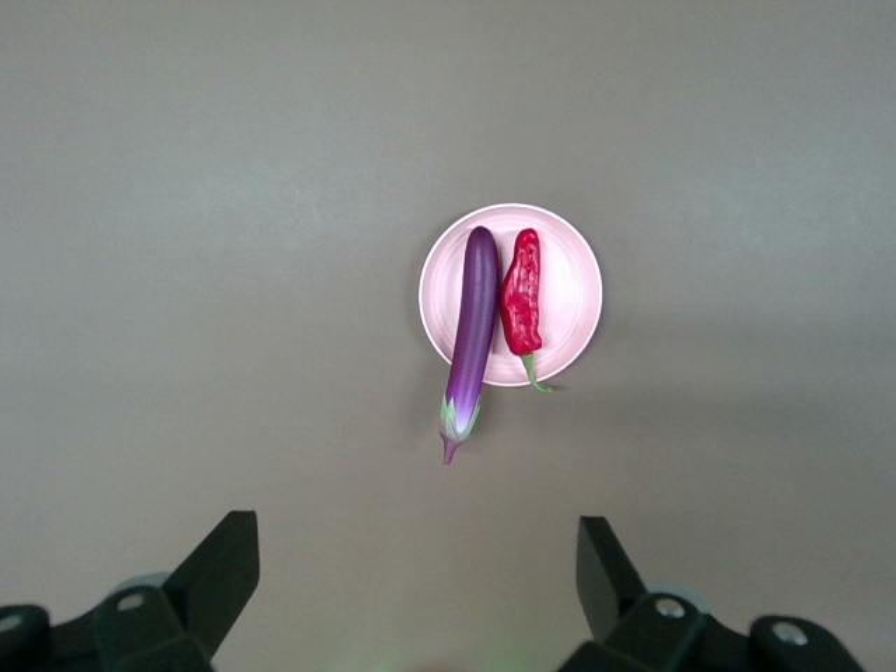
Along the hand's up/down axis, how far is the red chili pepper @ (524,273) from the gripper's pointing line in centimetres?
9.8 centimeters up.
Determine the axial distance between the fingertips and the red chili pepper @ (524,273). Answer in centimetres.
~40.9 centimeters.
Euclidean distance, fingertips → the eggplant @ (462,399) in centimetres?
~39.4 centimeters.
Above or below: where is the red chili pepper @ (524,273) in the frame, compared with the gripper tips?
Above.
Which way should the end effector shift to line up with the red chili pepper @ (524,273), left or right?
Right.
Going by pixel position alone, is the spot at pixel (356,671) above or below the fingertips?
Below.
